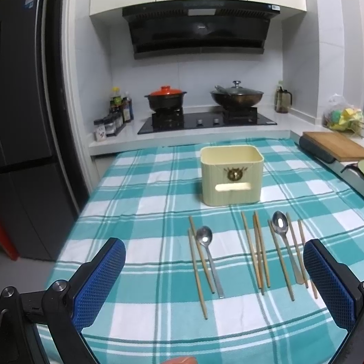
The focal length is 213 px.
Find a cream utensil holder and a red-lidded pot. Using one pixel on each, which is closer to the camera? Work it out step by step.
Cream utensil holder: at (231, 175), depth ≈ 52.8 cm
Red-lidded pot: at (165, 95), depth ≈ 108.5 cm
Comparison: 52.8 < 108.5
Answer: cream utensil holder
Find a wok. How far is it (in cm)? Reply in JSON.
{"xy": [237, 94], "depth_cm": 108.2}
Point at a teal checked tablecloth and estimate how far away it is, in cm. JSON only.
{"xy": [153, 200], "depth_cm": 60.1}
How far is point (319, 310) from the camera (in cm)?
27.7
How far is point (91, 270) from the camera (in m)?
0.075
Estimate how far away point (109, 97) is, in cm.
122.4
